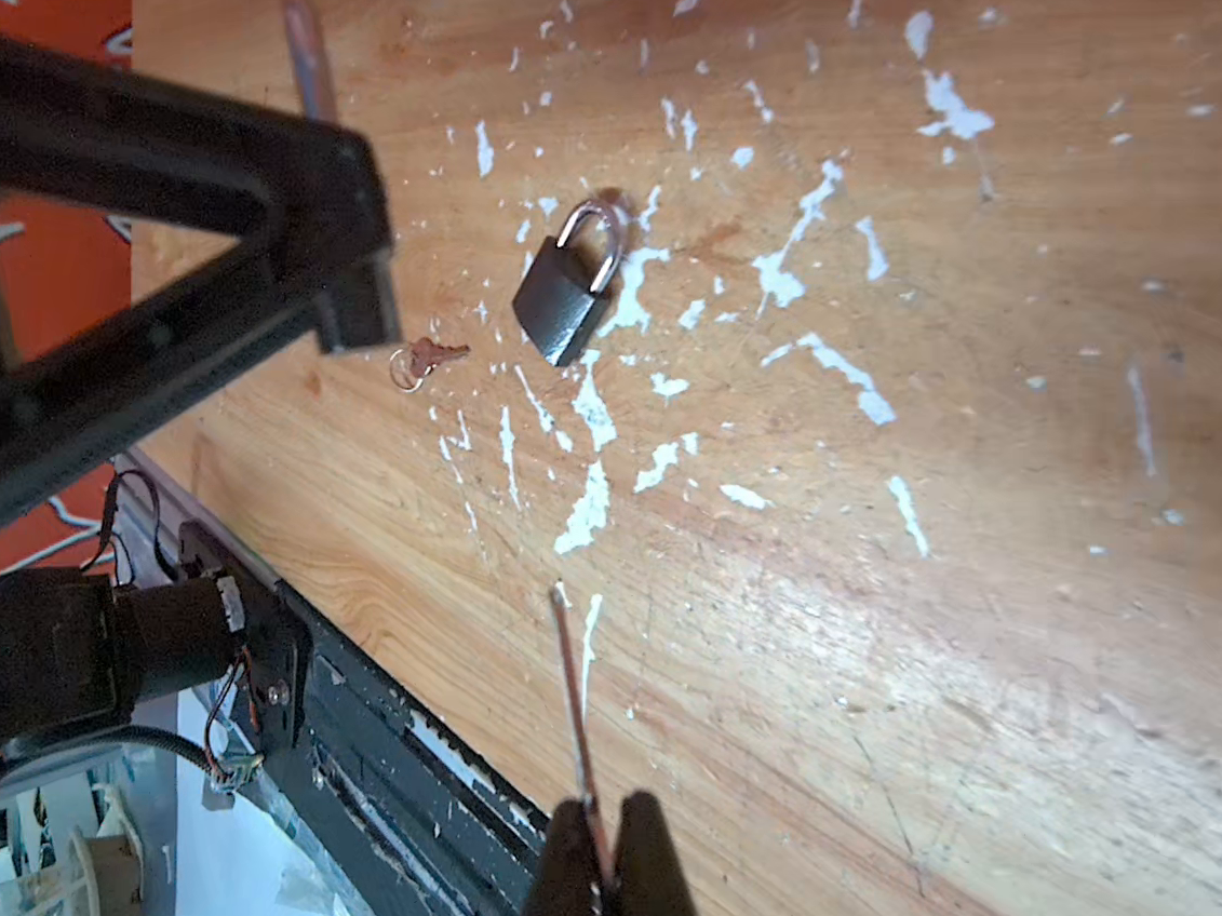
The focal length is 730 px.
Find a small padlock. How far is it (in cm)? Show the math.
Position in the image: (563, 297)
Edge pixels: (536, 344), (615, 203)
Apparent size = sqrt((615 - 536)^2 + (344 - 203)^2) = 162 px
Actual size ≈ 5.1 cm
Depth = focal length * actual size / apparent size = 730 * 5.1 / 162 = 23.0 cm
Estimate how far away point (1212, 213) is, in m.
0.136
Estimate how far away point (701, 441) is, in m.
0.220
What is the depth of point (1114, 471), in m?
0.149
